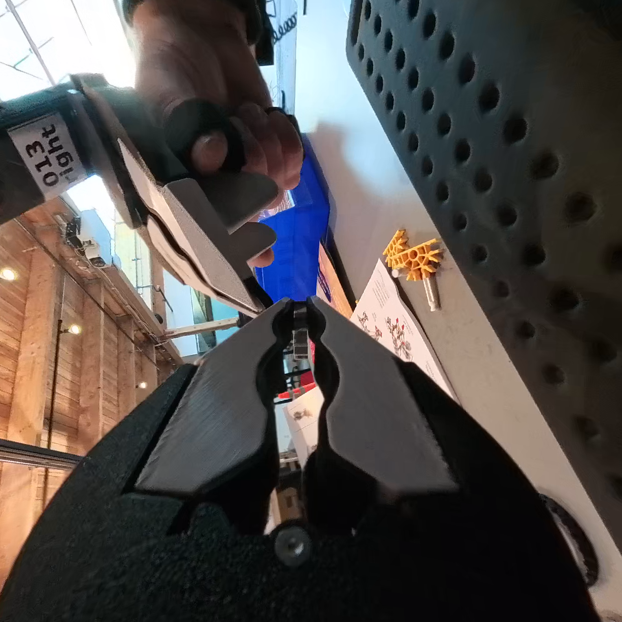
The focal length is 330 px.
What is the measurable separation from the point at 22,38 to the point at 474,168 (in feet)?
21.997

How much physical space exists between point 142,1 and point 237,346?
224mm

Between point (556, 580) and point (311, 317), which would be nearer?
point (556, 580)

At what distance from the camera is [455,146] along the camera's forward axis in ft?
0.569

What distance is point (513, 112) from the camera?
13.8 cm

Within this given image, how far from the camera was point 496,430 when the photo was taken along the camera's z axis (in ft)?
0.665

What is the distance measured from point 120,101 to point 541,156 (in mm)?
171

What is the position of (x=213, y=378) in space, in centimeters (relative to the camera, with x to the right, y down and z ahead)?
(-2.7, 1.9, 8.8)

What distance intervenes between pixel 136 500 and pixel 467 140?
0.632ft

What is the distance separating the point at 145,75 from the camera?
0.174 meters

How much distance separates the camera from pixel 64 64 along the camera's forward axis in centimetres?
513.6

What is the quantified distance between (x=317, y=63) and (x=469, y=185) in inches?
13.90

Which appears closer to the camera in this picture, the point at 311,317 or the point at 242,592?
the point at 242,592

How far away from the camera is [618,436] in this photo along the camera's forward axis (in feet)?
0.373

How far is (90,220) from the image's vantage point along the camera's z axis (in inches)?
169.69

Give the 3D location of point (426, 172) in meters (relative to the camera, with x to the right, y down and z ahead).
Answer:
(0.068, -0.080, 0.205)

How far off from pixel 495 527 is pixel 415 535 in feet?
0.046

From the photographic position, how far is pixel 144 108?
15.0 centimetres

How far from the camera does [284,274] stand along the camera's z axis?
1.770 feet

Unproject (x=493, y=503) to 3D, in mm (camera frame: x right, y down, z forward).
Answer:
(34, 36, 59)
